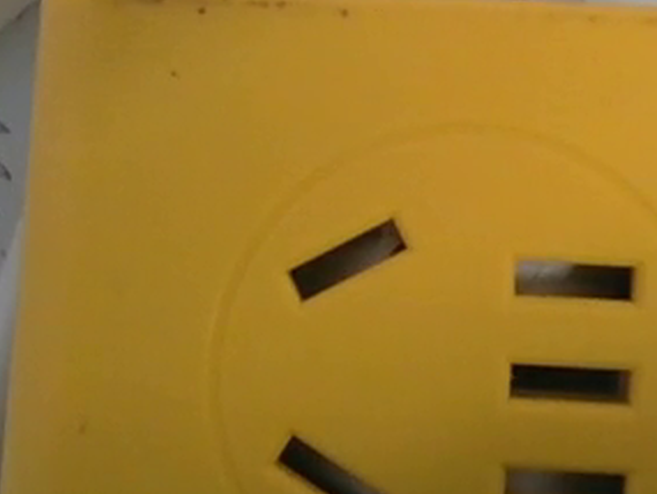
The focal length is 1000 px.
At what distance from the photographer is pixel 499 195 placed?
2.41 inches

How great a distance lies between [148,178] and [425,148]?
1.8 centimetres

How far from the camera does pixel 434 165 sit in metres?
0.062

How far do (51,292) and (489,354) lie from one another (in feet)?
0.092

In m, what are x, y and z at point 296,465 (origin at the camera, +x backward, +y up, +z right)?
(-0.064, -0.013, -0.002)

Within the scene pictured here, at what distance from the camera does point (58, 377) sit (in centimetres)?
6.6

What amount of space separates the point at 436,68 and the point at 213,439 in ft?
0.089

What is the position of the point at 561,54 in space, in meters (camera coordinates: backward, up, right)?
(-0.060, 0.012, 0.014)

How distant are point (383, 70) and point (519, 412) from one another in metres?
0.023

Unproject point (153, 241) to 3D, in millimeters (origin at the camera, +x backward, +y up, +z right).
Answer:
(-65, 1, -11)

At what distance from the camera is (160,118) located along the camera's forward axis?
64mm

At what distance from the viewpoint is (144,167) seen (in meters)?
0.064

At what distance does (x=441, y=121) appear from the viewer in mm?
61

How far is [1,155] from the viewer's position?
12.9 centimetres

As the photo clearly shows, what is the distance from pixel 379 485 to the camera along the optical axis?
63 millimetres

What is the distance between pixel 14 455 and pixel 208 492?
0.013 meters

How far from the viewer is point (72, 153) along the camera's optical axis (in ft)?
0.214
